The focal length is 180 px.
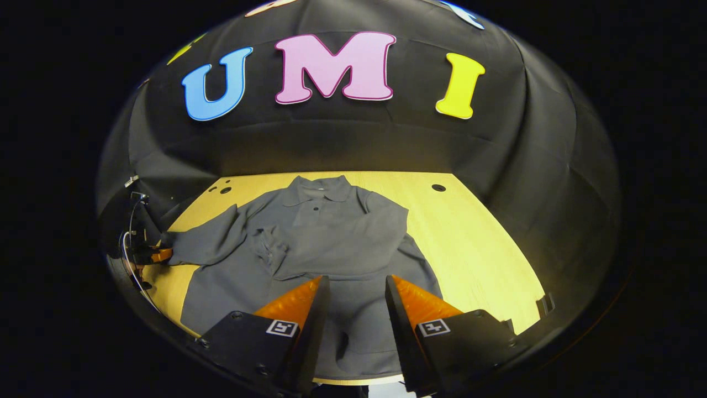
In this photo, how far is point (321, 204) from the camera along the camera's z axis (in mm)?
513

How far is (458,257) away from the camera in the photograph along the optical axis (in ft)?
1.05

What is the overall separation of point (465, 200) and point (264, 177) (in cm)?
77.4

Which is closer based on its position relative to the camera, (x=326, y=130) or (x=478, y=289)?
(x=478, y=289)

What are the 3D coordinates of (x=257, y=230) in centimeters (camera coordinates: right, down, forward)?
(-23.3, 7.3, 37.8)

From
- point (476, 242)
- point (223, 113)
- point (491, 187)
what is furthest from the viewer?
point (491, 187)

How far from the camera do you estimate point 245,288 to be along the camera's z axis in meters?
0.26

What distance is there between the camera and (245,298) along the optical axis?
0.788 feet

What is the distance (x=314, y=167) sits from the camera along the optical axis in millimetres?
670

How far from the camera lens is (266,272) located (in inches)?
11.69

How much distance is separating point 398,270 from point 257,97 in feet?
2.20

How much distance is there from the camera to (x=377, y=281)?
0.29m

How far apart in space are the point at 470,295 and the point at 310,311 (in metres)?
0.31

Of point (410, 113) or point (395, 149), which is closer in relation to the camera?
point (410, 113)

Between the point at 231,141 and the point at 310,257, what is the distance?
590mm

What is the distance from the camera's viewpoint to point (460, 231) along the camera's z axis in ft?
1.27

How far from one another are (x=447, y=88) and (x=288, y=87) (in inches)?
19.80

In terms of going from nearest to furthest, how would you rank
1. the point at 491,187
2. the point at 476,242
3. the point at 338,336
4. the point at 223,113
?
1. the point at 338,336
2. the point at 476,242
3. the point at 223,113
4. the point at 491,187

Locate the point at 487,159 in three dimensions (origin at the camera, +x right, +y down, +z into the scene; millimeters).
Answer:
(586, -221, 597)

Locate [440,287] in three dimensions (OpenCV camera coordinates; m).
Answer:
(0.157, 0.174, 0.265)

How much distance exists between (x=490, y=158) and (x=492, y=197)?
207mm

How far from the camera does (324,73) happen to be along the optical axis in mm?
376

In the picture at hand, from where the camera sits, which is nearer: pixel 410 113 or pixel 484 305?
pixel 484 305
